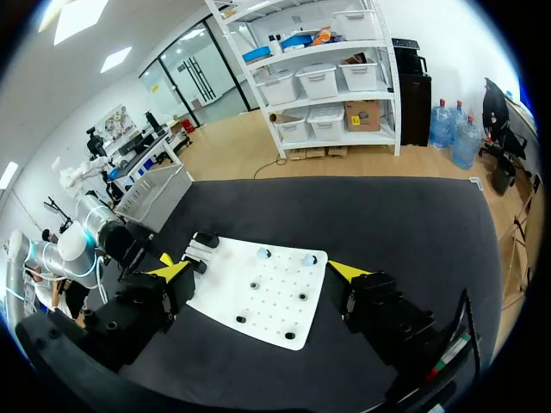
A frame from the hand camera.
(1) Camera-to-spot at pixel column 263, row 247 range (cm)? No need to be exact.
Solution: roughly 32 centimetres
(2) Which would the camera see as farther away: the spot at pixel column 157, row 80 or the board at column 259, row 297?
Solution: the spot at pixel column 157, row 80
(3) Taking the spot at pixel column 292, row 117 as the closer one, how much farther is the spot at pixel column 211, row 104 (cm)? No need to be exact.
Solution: roughly 210 centimetres
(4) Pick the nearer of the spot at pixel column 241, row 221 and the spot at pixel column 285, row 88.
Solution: the spot at pixel column 241, row 221
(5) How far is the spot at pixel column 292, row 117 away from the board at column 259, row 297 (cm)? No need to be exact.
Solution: roughly 161 centimetres
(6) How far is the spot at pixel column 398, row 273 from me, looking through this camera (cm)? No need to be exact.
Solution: roughly 20 centimetres
